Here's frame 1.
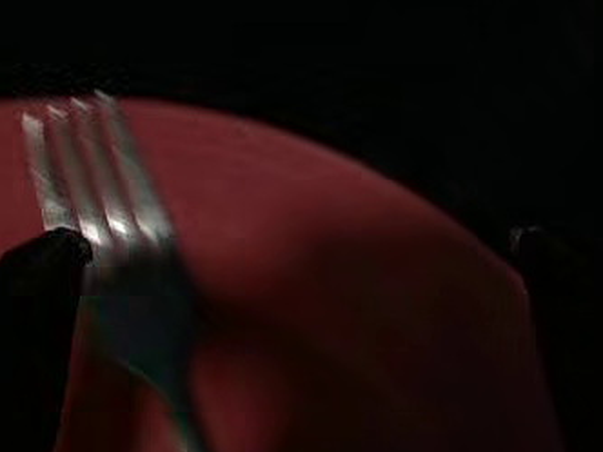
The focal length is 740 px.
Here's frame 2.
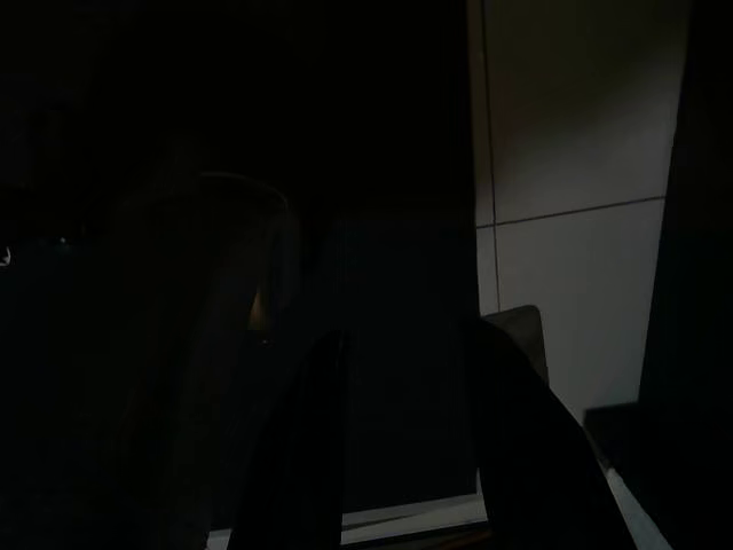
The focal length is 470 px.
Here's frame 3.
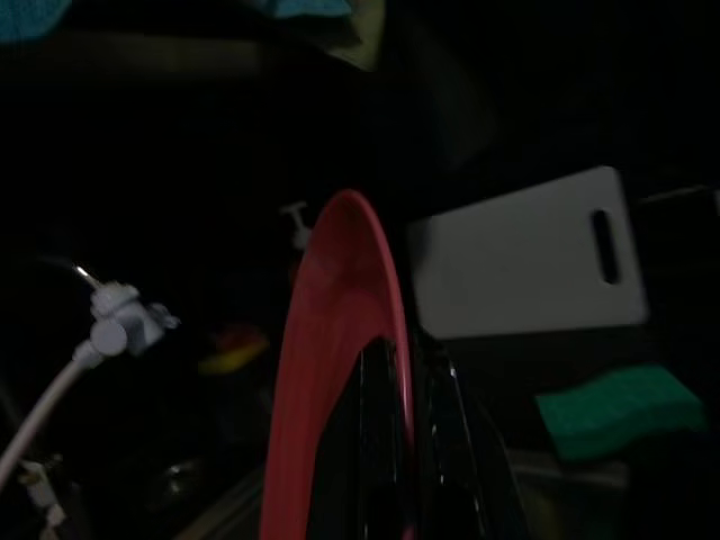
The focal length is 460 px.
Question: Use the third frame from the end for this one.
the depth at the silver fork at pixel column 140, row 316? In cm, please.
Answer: 14.1

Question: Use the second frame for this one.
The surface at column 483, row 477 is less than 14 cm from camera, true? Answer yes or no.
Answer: yes

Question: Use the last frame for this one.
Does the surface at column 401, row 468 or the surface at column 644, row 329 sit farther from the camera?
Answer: surface at column 644, row 329

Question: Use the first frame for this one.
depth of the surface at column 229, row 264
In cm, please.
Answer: 15.1

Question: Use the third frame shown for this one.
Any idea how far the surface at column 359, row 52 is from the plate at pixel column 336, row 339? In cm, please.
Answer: 35.5

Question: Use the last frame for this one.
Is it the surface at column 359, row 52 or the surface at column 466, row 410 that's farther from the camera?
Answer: surface at column 359, row 52

